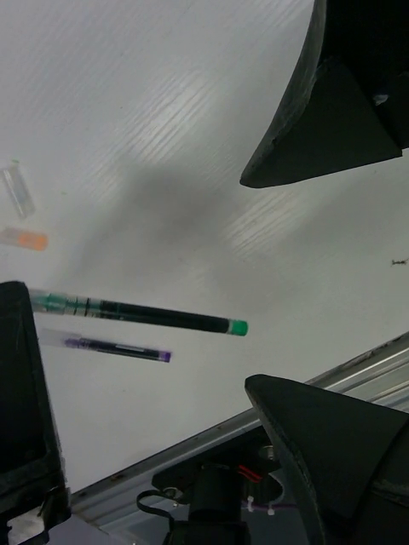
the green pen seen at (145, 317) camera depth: 175 mm
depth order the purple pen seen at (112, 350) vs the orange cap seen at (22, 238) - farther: the purple pen
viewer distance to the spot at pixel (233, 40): 209 mm
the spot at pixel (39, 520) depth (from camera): 109 mm
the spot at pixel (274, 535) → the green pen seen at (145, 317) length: 514 mm
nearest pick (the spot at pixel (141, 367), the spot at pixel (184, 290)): the spot at pixel (184, 290)
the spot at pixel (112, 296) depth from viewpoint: 322 mm
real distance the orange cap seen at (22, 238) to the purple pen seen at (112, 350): 139 mm
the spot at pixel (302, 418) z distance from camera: 105 mm
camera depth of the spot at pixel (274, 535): 501 mm
